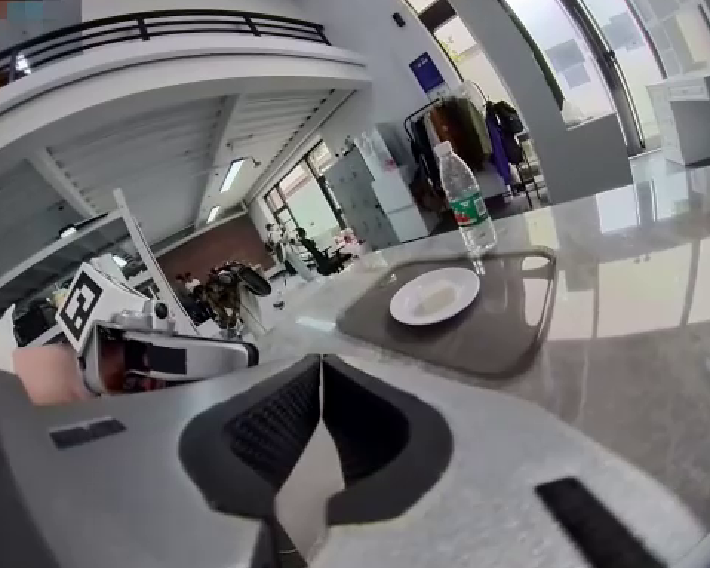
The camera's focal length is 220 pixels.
Query: What depth would a depth sensor at the camera report for the plate at (x=433, y=297)? Use a full sentence.
Result: The plate at (x=433, y=297) has a depth from the camera of 0.39 m.
Query: is the point at (x=314, y=159) closer than 8 m to the camera
Result: Yes.
Query: From where this photo was taken, how far away is the point at (x=254, y=150)? Use a full sentence.
Result: The distance from the camera to the point at (x=254, y=150) comes out to 3.36 m.
Query: the depth at the point at (x=402, y=260)? Use a full sentence.
Result: The point at (x=402, y=260) lies at roughly 0.62 m from the camera.
Query: Depth order question: does the point at (x=282, y=107) come after the point at (x=322, y=79) going away from the camera?
Result: Yes.
Query: How far away from the viewer does the point at (x=280, y=350) sit? Use a full sentence.
Result: The estimated depth of the point at (x=280, y=350) from the camera is 0.48 m.
Query: What's the camera's distance to the point at (x=248, y=238)? Use a full sentence.
Result: The image puts the point at (x=248, y=238) at a depth of 4.58 m.
Query: Find the real distance, not the image one, between the plate at (x=433, y=297) and the point at (x=280, y=350). Use a full sentence.
Result: The straight-line distance between the plate at (x=433, y=297) and the point at (x=280, y=350) is 0.34 m.
